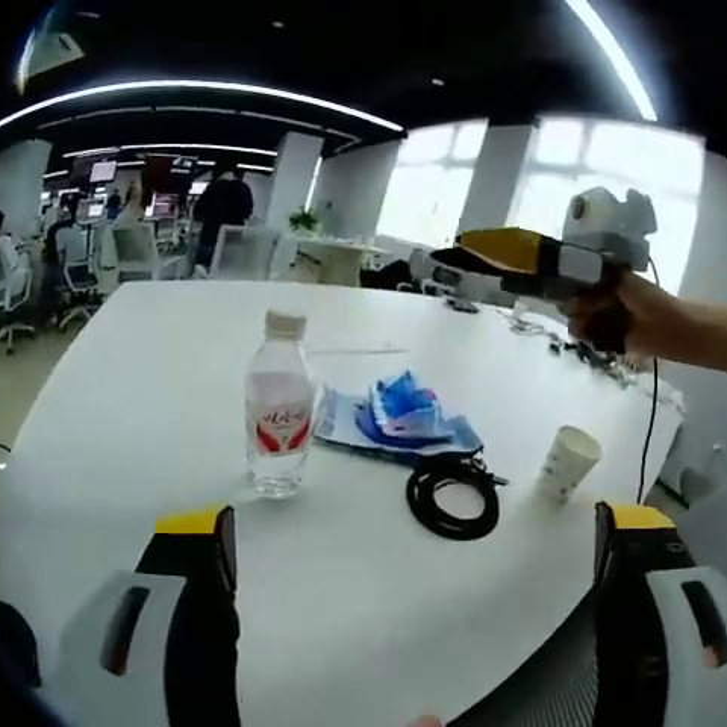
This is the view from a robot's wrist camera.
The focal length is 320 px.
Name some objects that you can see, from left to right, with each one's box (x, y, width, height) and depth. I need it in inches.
- computer monitor: [145, 194, 32, 26], 85.1 in
- office chair: [207, 224, 73, 56], 67.8 in
- clear plastic water bottle: [245, 309, 70, 189], 8.9 in
- green potted plant: [288, 206, 32, 27], 131.7 in
- coiled black cable: [406, 454, 101, 87], 14.3 in
- paper cup: [536, 426, 65, 75], 13.1 in

